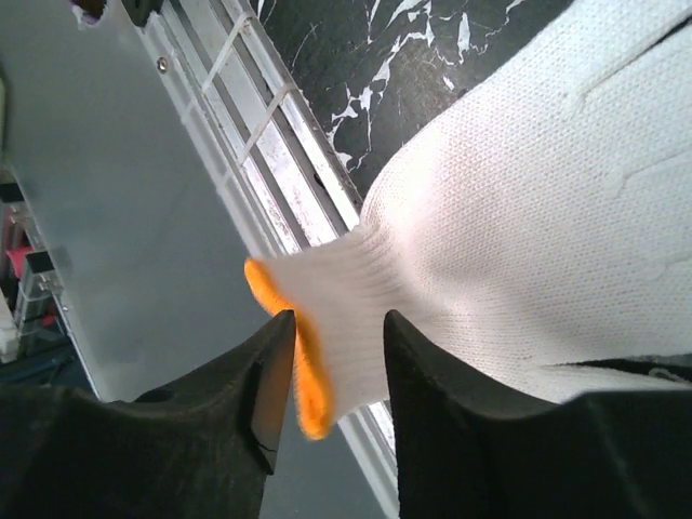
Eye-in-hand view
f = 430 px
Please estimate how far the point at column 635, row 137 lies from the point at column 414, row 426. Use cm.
10.4 centimetres.

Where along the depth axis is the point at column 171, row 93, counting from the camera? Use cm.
28.4 centimetres.

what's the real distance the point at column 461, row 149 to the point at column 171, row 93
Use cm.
21.8 centimetres.

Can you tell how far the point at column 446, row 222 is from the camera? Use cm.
16.3 centimetres.

